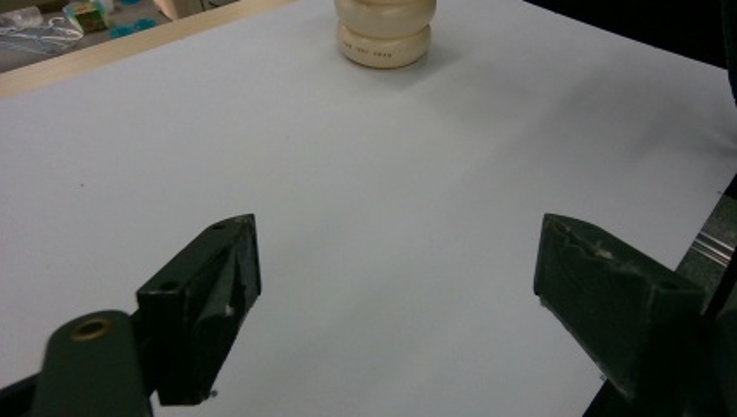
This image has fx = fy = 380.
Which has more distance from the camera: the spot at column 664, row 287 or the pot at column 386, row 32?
the pot at column 386, row 32

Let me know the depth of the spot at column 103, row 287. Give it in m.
0.229 meters

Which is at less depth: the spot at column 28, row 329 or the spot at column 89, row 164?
the spot at column 28, row 329

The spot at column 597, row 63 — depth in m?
0.422 meters

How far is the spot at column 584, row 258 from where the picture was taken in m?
0.080 meters

